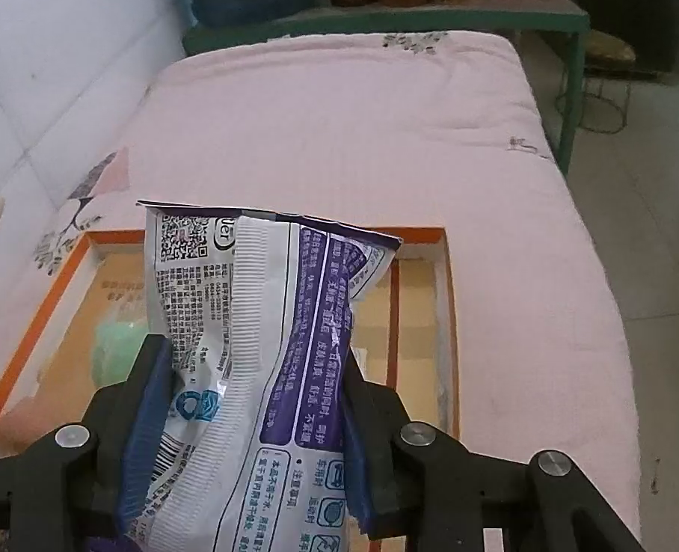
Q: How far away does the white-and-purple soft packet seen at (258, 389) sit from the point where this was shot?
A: 9.9 centimetres
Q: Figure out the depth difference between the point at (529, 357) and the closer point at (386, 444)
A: 20.1 centimetres
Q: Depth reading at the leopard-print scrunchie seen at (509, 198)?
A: Not in this picture
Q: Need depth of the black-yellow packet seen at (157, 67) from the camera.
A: Not in this picture
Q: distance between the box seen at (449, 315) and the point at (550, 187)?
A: 19.7 centimetres
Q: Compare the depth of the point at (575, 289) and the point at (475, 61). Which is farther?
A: The point at (475, 61)
